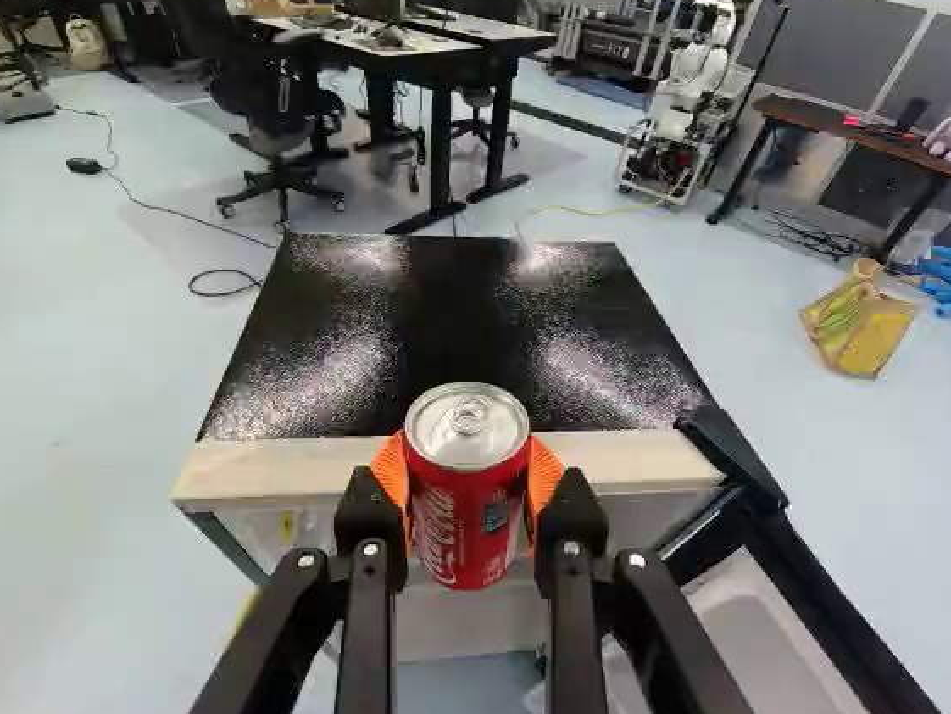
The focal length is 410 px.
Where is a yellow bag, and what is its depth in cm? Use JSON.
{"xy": [862, 326], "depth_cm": 158.9}
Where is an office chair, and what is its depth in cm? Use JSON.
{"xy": [268, 112], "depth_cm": 169.3}
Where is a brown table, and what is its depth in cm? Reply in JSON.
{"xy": [843, 126], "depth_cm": 205.8}
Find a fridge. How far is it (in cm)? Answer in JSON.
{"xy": [300, 465], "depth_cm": 31.5}
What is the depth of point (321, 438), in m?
0.334
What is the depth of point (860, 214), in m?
2.486
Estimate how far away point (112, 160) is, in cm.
244.7
